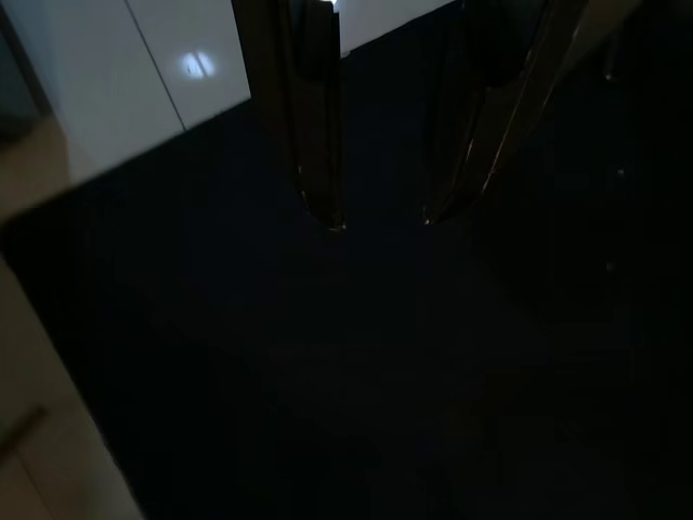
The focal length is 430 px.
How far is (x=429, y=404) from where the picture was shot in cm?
75.0

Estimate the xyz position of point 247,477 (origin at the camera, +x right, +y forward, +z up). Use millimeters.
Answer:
(-185, 796, -389)

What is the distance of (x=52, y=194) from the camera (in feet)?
2.564

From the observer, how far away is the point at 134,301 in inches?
30.19

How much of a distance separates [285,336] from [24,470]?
1.908 ft

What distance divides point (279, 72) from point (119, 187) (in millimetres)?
808

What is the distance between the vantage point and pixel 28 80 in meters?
0.763

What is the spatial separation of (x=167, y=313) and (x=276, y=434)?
0.972 feet

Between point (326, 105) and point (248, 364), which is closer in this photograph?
point (326, 105)

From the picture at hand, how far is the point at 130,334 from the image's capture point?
0.775m

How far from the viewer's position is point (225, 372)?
0.774 metres

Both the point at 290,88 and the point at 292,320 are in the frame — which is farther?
the point at 292,320

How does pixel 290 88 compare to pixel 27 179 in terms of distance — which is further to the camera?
pixel 27 179

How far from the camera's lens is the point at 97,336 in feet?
2.551

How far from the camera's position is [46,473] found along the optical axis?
2.638 feet

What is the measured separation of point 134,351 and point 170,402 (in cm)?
11.3

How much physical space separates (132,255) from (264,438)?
40.8 cm

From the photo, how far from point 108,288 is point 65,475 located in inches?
14.83

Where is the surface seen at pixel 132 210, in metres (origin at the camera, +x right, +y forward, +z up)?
(-0.382, 0.763, 0.103)

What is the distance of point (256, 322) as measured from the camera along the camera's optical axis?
2.486 ft

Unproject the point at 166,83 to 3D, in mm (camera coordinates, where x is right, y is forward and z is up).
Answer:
(-308, 727, 315)
